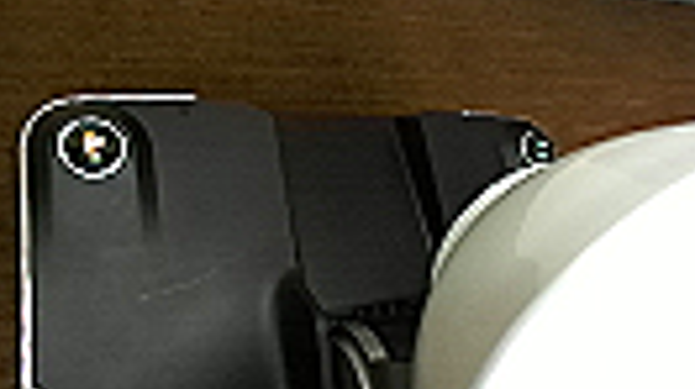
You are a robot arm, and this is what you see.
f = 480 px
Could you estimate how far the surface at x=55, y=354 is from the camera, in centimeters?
37.9 cm
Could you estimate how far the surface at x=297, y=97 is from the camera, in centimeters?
84.3 cm
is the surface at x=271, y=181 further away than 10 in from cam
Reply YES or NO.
YES
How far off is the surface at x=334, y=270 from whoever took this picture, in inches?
20.5 in
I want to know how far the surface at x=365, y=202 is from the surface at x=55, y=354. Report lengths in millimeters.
341 mm
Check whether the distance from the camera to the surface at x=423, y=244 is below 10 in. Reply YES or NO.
NO
